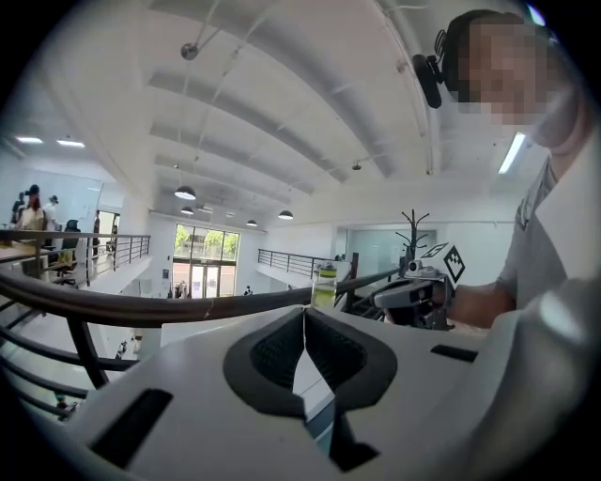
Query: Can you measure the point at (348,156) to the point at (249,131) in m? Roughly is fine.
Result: 2.5 m
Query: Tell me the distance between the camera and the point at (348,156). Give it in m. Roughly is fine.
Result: 3.3 m
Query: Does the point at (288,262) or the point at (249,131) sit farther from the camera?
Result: The point at (288,262)
